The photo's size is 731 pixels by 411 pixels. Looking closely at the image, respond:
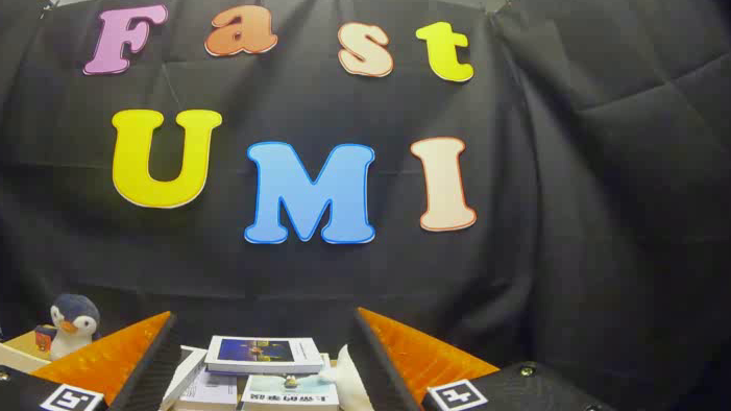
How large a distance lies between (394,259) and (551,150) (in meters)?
0.679

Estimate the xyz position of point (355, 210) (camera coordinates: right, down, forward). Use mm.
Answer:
(-29, 15, 977)

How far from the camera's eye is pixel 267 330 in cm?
88.3

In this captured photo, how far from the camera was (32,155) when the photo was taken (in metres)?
0.693

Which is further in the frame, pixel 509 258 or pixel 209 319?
pixel 509 258

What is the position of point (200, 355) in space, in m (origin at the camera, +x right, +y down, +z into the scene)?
(-0.332, 0.390, 0.624)

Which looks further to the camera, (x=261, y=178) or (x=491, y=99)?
(x=491, y=99)

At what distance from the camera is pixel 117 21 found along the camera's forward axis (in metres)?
0.821

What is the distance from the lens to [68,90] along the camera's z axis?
75.1 centimetres

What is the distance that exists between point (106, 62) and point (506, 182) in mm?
1411

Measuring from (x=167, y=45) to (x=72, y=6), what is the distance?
0.575 m

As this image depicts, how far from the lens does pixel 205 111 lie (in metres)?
0.889

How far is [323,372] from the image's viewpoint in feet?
1.917

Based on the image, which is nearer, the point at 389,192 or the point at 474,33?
the point at 389,192

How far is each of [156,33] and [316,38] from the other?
563 mm

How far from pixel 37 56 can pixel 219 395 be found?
1.409 m

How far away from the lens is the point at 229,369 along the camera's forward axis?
566 mm

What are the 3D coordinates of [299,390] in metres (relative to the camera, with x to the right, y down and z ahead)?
(-0.090, 0.385, 0.528)

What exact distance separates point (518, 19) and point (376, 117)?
2.895ft

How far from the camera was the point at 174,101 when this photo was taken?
34.16 inches

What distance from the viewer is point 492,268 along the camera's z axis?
1015 mm
